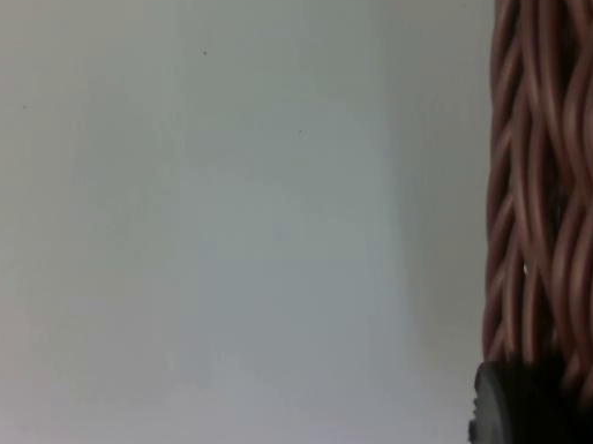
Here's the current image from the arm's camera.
What's the depth of the surface at 149,8 in this frame? A rough figure will do. 229mm.
Tell me how far into the scene the surface at 68,238 sits, measured from the camera. A rough figure will do. 229mm.
Checking: how far is the surface at 91,279 from the surface at 292,390? A rough figure will do. 88mm.
